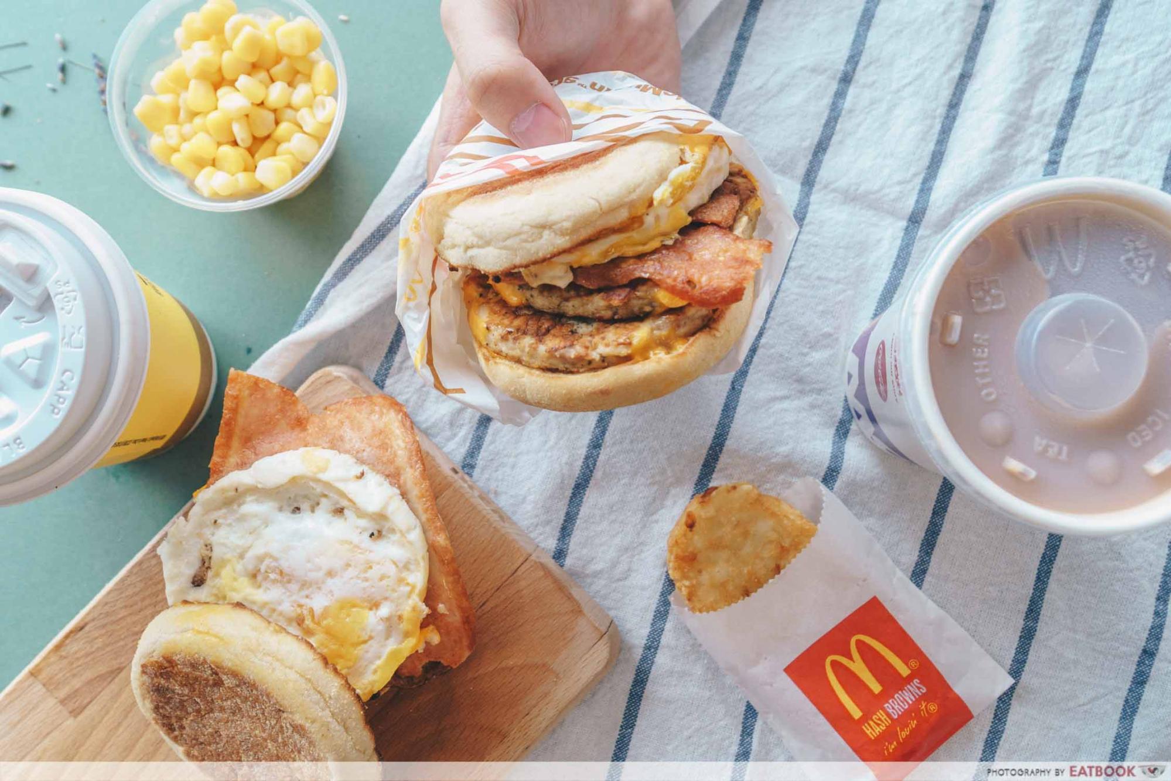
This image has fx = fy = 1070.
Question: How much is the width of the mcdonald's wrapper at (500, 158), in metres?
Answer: 0.136

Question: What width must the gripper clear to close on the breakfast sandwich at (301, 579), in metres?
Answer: 0.117

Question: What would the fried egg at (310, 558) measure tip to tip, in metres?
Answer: 0.093

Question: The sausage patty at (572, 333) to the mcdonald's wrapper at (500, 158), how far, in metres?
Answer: 0.065

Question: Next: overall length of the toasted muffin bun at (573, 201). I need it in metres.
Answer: 0.094

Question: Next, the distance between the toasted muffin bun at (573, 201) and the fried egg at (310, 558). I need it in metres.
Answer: 0.164

